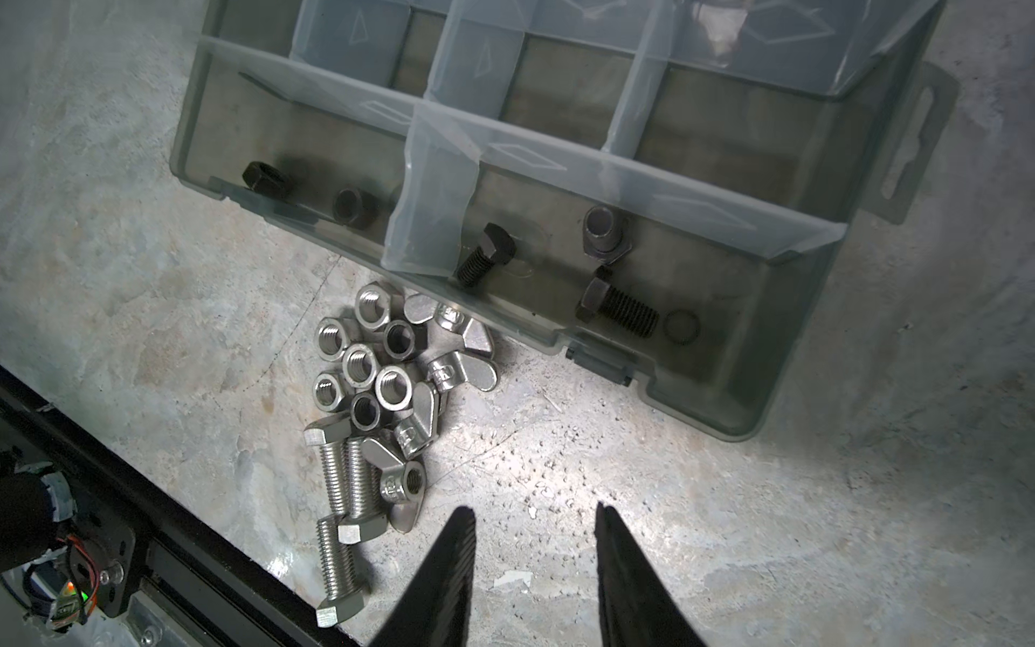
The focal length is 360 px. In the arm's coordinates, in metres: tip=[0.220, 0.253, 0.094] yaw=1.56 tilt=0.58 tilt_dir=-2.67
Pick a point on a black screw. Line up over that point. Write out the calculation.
Black screw: pixel (494, 252)
Spot straight below the gripper: (527, 526)
Error right in the image ≈ -0.035 m
Error up in the image ≈ 0.081 m
Image right, in the arm's axes = (cos(yaw), sin(yaw)) = (cos(1.56), sin(1.56)) = (0.011, 1.000)
Image up, in the arm's axes = (-sin(yaw), cos(yaw)) = (-1.000, 0.011)
Move = error right × image right + error up × image up = -0.035 × (0.011, 1.000) + 0.081 × (-1.000, 0.011) = (-0.081, -0.034) m
Target = tip + move = (0.220, 0.253) + (-0.081, -0.034) = (0.139, 0.219) m
Length of the move = √((-0.081)² + (-0.034)²) = 0.088 m
Already lined up (within 0.02 m)? 0.088 ≥ 0.02, so no
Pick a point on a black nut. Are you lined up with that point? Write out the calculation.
Black nut: pixel (260, 176)
Spot straight below the gripper: (527, 526)
Error right in the image ≈ -0.179 m
Error up in the image ≈ 0.132 m
Image right, in the arm's axes = (cos(yaw), sin(yaw)) = (cos(1.56), sin(1.56)) = (0.011, 1.000)
Image up, in the arm's axes = (-sin(yaw), cos(yaw)) = (-1.000, 0.011)
Move = error right × image right + error up × image up = -0.179 × (0.011, 1.000) + 0.132 × (-1.000, 0.011) = (-0.134, -0.178) m
Target = tip + move = (0.220, 0.253) + (-0.134, -0.178) = (0.086, 0.075) m
Length of the move = √((-0.134)² + (-0.178)²) = 0.223 m
Lined up (within 0.02 m)? 0.223 ≥ 0.02, so no
